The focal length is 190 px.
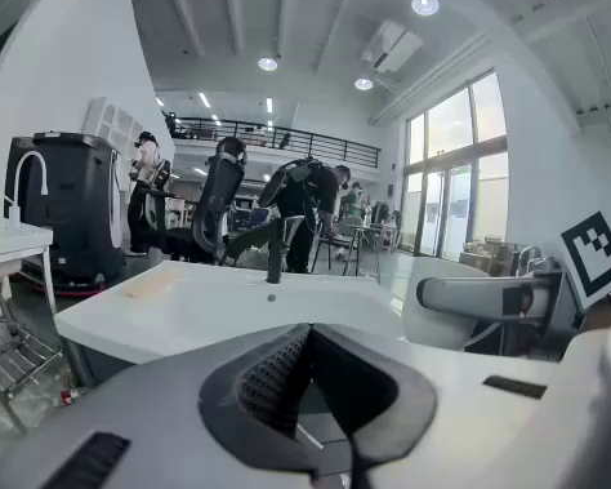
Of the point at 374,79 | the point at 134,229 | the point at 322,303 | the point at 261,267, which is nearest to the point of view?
the point at 322,303

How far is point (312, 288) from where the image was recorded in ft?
1.78

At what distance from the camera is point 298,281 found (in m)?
0.57

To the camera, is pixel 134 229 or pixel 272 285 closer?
pixel 272 285

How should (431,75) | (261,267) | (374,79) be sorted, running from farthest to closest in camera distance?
1. (374,79)
2. (431,75)
3. (261,267)

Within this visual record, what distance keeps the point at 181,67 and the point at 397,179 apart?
7867 millimetres

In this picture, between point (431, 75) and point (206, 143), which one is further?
point (206, 143)

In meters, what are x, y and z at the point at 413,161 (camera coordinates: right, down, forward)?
(3.188, -2.406, 5.023)

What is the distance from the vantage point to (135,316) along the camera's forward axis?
0.846 ft

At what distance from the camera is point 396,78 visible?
4.26m

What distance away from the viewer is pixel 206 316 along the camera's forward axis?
0.33m

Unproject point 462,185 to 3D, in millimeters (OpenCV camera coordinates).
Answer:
(3532, -1285, 3565)

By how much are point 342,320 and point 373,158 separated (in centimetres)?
705.9

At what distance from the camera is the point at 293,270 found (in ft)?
6.99

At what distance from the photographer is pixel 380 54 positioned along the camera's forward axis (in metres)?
3.09

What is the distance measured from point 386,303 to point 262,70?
7218 millimetres

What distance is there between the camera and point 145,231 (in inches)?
41.52

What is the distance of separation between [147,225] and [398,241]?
5877 mm

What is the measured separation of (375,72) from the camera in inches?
166.92

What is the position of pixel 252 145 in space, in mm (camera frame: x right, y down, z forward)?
(-1711, -3136, 5624)

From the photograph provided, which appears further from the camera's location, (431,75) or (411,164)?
(411,164)

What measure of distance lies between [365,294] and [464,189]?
15.306 ft

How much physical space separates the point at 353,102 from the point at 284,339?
7.46 m
